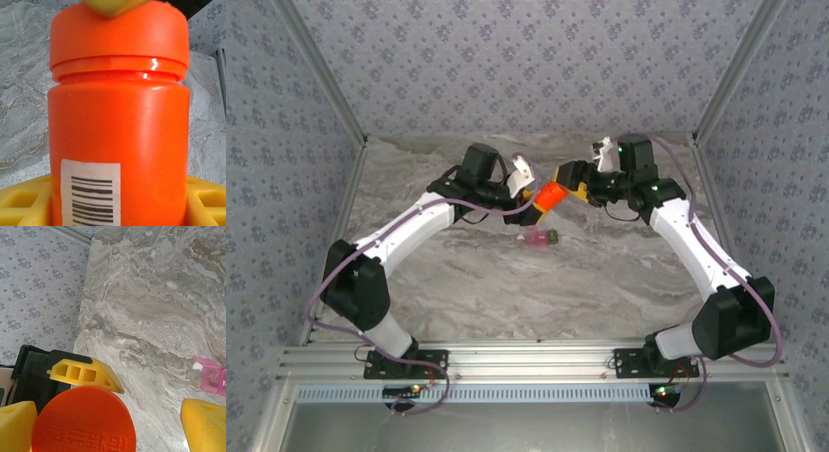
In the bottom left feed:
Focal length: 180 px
Ranking the spot at pixel 27,393 and the cap located at 83,414 by depth, the farther comes out as the spot at pixel 27,393.
From the lens, the spot at pixel 47,370 is about 0.16 m away.
Looking through the camera, the spot at pixel 120,270 is about 0.56 m away.
The spot at pixel 167,287 is at a depth of 0.41 m.
The camera's distance to the spot at pixel 205,297 comes out to 0.34 m.
The depth at the spot at pixel 33,284 is 0.70 m.
